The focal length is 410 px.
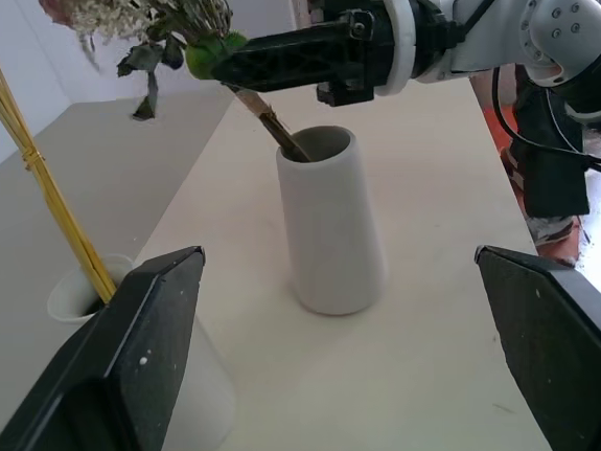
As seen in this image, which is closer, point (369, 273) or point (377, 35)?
point (377, 35)

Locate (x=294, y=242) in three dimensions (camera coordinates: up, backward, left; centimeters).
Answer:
(-1.2, -30.0, 0.5)

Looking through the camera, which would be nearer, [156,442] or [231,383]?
[156,442]

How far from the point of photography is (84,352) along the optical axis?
6.1cm

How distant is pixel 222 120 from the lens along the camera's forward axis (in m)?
0.68

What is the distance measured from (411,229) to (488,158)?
0.480 ft

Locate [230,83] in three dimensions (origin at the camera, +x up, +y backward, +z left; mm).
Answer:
(81, -237, 40)

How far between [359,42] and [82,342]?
0.22 m

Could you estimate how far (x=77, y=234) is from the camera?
215 mm

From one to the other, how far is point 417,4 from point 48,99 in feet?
2.73

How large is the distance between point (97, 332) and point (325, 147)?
0.24 metres

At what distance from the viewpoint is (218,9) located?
226mm

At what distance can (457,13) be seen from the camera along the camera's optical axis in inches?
10.00

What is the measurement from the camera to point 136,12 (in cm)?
21.2

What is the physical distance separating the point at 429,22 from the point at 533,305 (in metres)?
0.22

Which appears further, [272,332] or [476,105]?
[476,105]

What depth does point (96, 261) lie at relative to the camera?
21.7 cm

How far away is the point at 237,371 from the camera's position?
311 millimetres

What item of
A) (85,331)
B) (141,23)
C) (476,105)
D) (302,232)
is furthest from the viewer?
(476,105)

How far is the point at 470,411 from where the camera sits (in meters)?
0.25

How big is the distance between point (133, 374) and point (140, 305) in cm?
1.2

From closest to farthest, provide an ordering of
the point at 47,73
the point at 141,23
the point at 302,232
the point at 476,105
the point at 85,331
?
the point at 85,331 < the point at 141,23 < the point at 302,232 < the point at 476,105 < the point at 47,73

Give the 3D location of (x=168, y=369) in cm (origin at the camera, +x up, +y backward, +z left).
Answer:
(-2.7, -7.6, 2.4)
